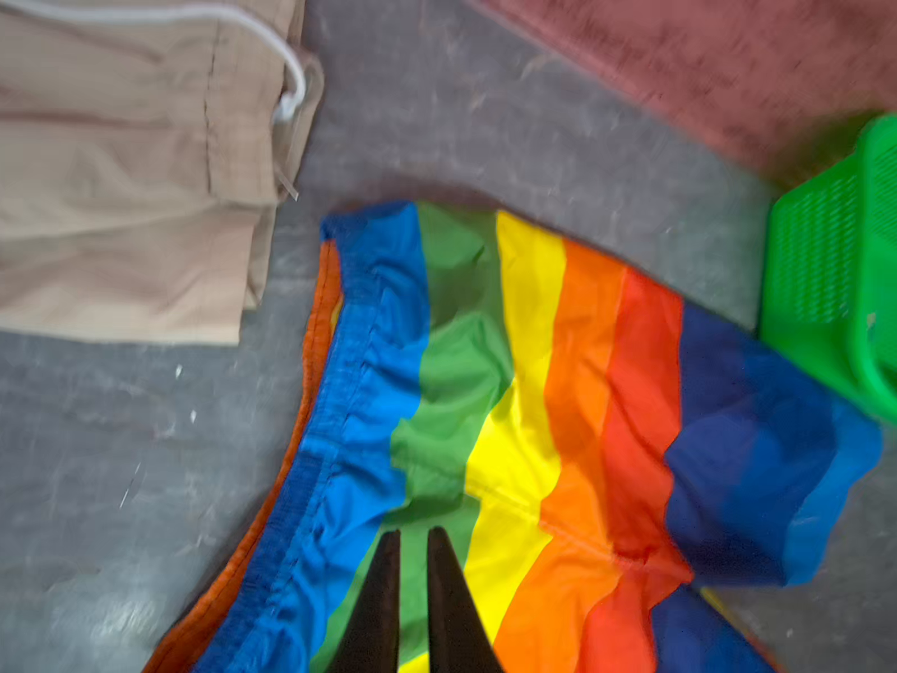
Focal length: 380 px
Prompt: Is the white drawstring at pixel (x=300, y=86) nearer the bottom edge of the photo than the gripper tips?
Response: no

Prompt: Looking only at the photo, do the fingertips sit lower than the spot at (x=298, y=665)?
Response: no

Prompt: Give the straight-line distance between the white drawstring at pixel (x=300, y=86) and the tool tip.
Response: about 25.4 cm

